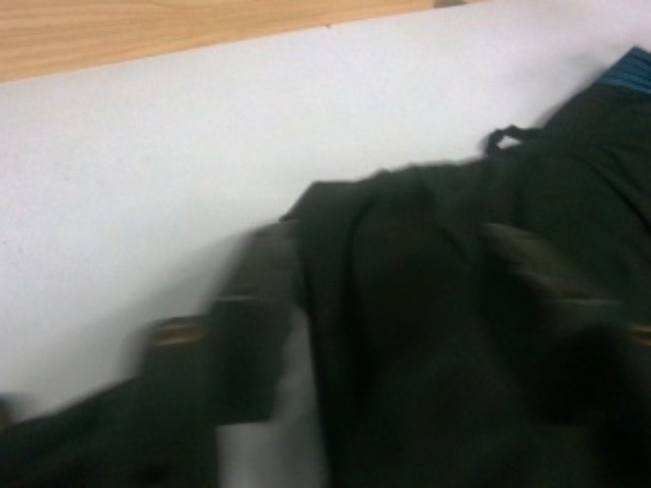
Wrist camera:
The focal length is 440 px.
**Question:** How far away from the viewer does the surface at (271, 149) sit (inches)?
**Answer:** 7.8

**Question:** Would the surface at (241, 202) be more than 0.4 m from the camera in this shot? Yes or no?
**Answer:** no

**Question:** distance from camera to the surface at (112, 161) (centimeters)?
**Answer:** 17.6

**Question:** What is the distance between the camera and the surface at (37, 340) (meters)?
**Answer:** 0.135

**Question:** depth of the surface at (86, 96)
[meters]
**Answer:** 0.191

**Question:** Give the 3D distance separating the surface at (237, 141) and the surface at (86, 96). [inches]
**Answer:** 2.6

